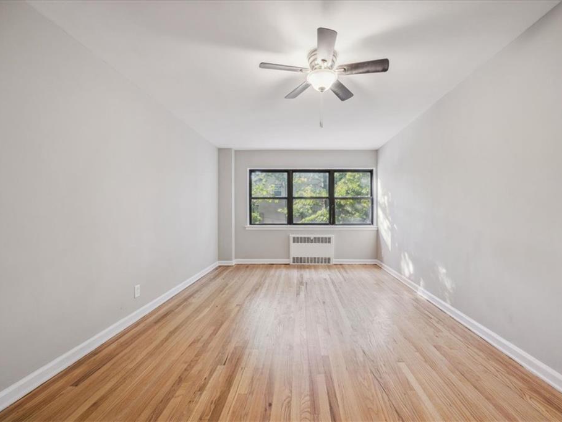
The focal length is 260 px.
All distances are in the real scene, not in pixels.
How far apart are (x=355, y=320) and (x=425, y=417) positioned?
50.4 inches

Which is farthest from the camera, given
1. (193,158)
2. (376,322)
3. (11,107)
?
(193,158)

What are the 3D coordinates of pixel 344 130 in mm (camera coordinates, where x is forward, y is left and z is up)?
(4253, -1066, 1336)

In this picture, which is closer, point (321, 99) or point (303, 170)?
point (321, 99)

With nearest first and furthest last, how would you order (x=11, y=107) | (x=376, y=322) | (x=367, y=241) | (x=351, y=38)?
(x=11, y=107), (x=351, y=38), (x=376, y=322), (x=367, y=241)

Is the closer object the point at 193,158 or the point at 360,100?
the point at 360,100

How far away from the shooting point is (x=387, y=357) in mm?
1955

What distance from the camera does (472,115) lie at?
2.42 metres

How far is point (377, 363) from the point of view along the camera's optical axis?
189 centimetres

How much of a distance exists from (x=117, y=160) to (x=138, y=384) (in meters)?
1.90

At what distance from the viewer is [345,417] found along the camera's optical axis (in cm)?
139

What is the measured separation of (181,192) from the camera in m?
3.90

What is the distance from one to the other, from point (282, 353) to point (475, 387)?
52.2 inches

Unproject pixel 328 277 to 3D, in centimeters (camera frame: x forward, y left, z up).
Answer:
(449, -85, -117)

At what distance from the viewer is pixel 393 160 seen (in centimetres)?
457

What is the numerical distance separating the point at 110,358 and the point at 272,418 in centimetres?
144

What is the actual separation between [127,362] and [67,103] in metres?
2.01

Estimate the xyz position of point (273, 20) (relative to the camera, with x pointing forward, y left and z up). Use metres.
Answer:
(1.83, 0.05, 1.35)

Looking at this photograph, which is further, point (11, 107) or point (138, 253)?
point (138, 253)

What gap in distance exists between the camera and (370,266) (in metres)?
5.27

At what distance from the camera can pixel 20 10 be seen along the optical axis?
171 centimetres

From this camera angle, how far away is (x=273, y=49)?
7.06 feet

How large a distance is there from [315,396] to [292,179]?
4573 mm
